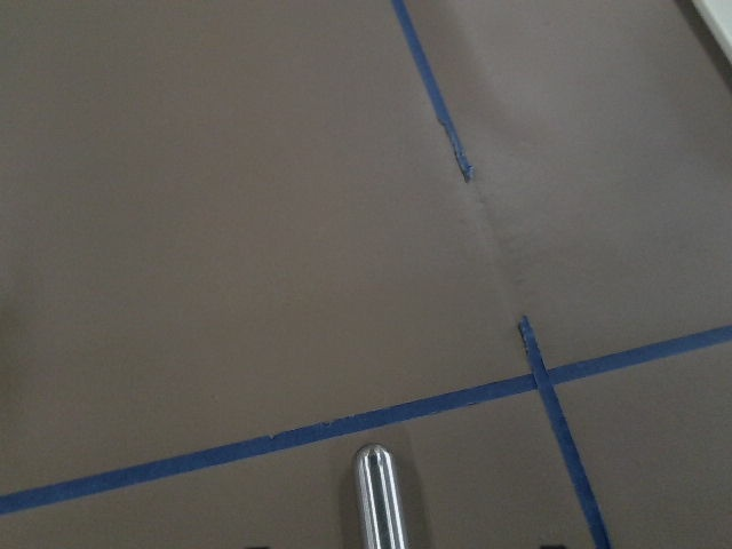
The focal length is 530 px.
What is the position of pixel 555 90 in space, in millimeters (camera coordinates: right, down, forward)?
(163, -161, 459)

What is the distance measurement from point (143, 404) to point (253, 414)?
69 millimetres

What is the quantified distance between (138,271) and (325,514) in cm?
20.3

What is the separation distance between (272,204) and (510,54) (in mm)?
257

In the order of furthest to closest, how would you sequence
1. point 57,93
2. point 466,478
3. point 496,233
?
1. point 57,93
2. point 496,233
3. point 466,478

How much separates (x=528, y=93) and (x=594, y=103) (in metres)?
0.056

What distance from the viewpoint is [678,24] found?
19.59 inches

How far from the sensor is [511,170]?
16.62 inches

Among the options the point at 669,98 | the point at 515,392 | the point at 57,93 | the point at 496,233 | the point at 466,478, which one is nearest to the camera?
the point at 466,478

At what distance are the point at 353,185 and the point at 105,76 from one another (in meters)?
0.226

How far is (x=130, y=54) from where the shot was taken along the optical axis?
445 mm

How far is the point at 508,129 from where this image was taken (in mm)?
439

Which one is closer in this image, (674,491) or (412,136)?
(674,491)

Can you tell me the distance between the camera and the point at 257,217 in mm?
391

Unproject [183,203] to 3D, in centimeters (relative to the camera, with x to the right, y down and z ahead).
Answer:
(-13.5, -5.5, 39.2)

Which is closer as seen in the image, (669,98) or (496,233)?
(496,233)

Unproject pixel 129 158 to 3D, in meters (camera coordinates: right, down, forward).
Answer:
(-0.180, -0.091, 0.404)

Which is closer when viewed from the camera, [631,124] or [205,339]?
[205,339]

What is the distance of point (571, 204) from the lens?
412 millimetres

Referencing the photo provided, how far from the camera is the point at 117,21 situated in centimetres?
45.9

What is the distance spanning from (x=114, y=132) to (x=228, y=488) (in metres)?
0.281

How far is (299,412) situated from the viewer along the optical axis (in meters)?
0.337

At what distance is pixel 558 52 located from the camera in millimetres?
476
